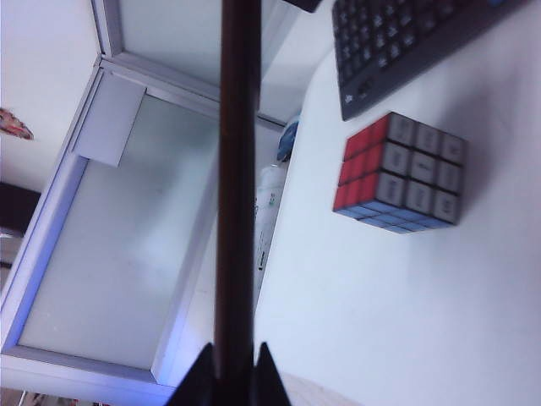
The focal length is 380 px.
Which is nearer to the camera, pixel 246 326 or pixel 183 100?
pixel 246 326

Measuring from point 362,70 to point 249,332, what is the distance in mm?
352

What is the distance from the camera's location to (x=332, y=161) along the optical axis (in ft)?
1.521

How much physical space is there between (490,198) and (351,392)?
17.6cm

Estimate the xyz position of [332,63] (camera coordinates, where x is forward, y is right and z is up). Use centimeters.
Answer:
(57.8, 8.6, 20.7)

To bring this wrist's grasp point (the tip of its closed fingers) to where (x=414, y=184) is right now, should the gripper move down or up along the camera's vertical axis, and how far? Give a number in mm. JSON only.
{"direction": "up", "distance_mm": 47}

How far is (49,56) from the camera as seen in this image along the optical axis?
866mm

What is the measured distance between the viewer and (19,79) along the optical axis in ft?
3.361

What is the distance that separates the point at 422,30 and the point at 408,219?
154 millimetres

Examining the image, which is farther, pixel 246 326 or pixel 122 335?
pixel 122 335

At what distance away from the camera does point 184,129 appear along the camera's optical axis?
82.7 centimetres

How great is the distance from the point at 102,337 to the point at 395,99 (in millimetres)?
652

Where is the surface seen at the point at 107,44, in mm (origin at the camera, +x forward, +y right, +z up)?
(715, -310, 291)

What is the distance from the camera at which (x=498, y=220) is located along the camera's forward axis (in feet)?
0.683

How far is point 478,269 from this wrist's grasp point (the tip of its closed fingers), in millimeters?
167

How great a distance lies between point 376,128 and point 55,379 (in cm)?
69.5

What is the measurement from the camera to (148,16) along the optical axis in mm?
641

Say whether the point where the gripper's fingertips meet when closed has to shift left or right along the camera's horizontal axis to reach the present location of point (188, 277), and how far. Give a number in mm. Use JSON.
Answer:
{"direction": "left", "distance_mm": 163}

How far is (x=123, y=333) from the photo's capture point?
2.373 feet

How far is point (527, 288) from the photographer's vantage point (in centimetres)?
18.1

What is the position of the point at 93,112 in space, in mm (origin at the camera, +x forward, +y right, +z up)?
(756, -356, 175)

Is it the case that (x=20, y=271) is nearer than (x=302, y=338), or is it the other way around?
(x=302, y=338)

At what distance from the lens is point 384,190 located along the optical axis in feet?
0.734

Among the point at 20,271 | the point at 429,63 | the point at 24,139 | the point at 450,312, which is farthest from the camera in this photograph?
the point at 24,139

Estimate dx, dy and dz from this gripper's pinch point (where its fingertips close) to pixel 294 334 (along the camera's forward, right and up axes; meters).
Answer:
(0.326, 0.030, -0.108)

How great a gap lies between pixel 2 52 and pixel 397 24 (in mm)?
963

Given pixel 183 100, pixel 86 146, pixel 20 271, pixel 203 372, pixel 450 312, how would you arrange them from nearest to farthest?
pixel 203 372 → pixel 450 312 → pixel 20 271 → pixel 86 146 → pixel 183 100
